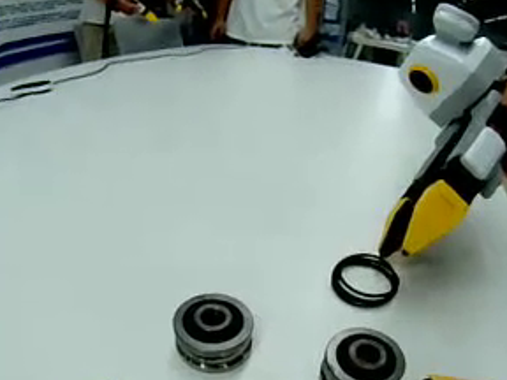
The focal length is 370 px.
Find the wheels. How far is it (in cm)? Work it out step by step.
Pixel: (212, 331)
Edges: (175, 332), (252, 332)
Apparent size = 252 - 175 = 77 px
True size ≈ 3.9 cm
Depth = focal length × true size / apparent size = 370 × 3.9 / 77 = 18.7 cm
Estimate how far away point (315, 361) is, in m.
0.189
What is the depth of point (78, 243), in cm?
25.9
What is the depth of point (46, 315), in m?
0.194
